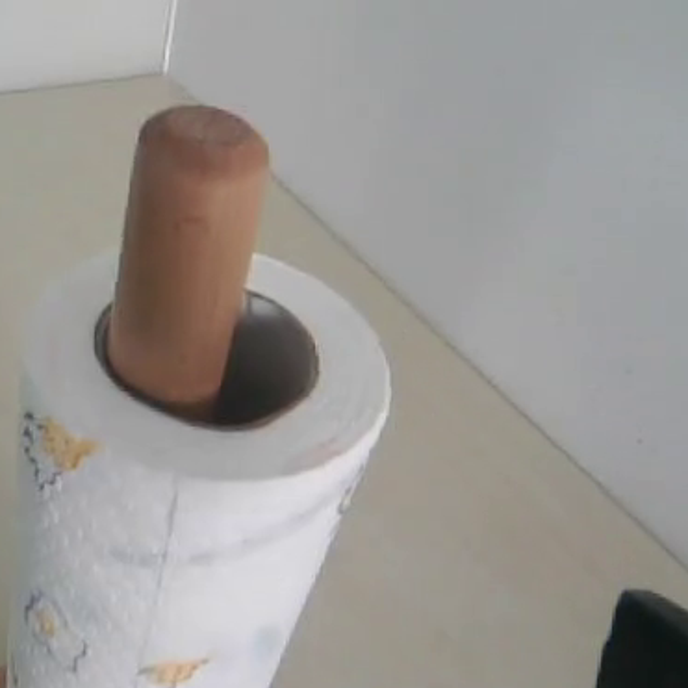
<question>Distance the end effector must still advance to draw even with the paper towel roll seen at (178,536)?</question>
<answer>5.8 centimeters</answer>
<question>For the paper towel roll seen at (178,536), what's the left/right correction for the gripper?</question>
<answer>Left 1.2 centimeters</answer>
